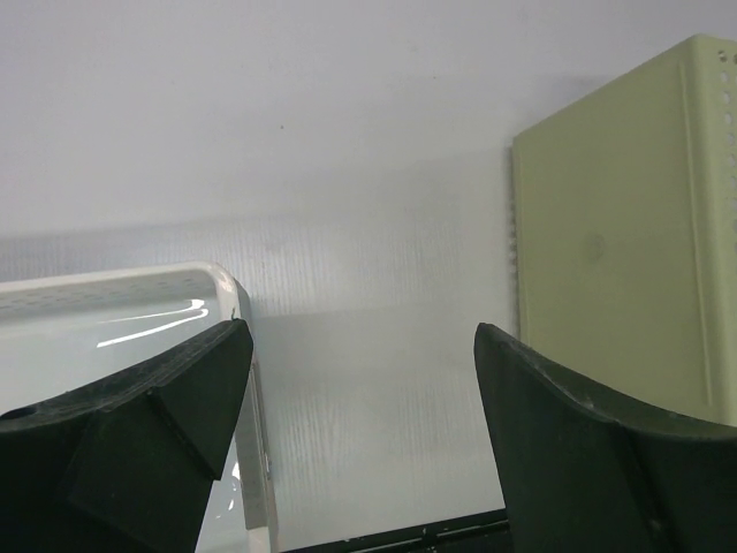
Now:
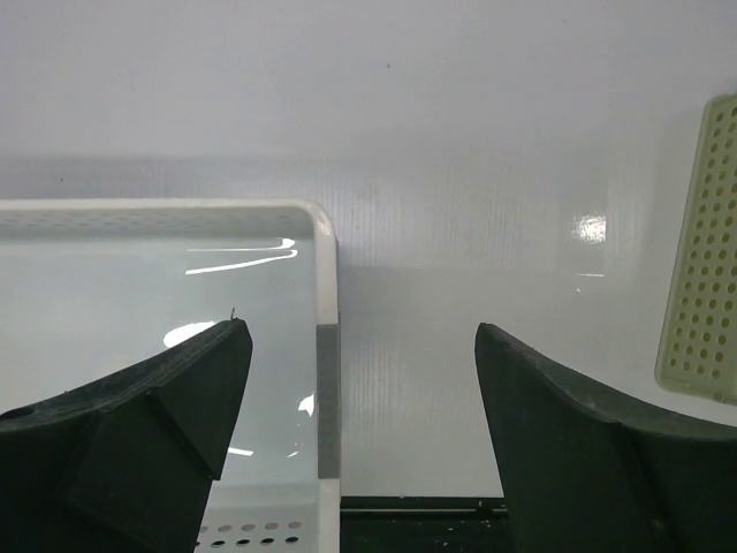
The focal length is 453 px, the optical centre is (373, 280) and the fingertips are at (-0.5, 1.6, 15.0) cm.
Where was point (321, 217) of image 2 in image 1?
[222, 276]
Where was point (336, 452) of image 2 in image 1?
[261, 500]
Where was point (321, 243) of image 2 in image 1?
[224, 300]
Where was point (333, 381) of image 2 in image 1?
[250, 430]
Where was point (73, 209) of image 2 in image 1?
out of view
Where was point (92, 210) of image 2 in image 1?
out of view
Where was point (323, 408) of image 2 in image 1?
[243, 458]
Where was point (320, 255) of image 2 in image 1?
[225, 312]
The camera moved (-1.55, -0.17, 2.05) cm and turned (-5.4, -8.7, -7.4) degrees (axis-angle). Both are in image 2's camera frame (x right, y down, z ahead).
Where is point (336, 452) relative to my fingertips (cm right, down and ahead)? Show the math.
In image 1: (261, 500)
Lens distortion: small, but the point shifts too little to triangulate reliably
Estimated depth ≈ 22.9 cm
Right of the camera = (x − centre x) × depth ÷ focal length = (336 − 373) × 22.9 ÷ 453 = -1.9 cm
Down from the camera = (y − centre y) × depth ÷ focal length = (452 − 280) × 22.9 ÷ 453 = 8.7 cm
From the fingertips = (right, down, depth) − fingertips = (-1.9, 8.7, 22.9) − (-0.5, 1.6, 15.0) = (-1.4, 7.1, 7.9) cm
Between the fingers? no
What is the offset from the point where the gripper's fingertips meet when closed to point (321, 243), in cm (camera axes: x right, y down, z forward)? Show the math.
In image 1: (224, 300)
Lens distortion: small
Corrected for the turn = (224, 300) rotated by (5.4, 8.7, 7.4) degrees = (298, 243)
Shift in x = 298 − 321 = -23 px
Pixels from centre = 298 − 373 = -75 px
Depth = (focal length × move right − pixels from centre × move ahead) ÷ shift = (453 × (-1.55) − (-75) × 2.05) ÷ (-23) = (-702.15 − (-153.75)) ÷ (-23) = -548.4 ÷ (-23) = 23.8 cm
Right of the camera = (x − centre x) × depth ÷ focal length = (321 − 373) × 23.8 ÷ 453 = -2.7 cm
Down from the camera = (y − centre y) × depth ÷ focal length = (243 − 280) × 23.8 ÷ 453 = -1.9 cm
From the fingertips = (right, down, depth) − fingertips = (-2.7, -1.9, 23.8) − (-0.5, 1.6, 15.0) = (-2.2, -3.5, 8.8) cm
Between the fingers? no
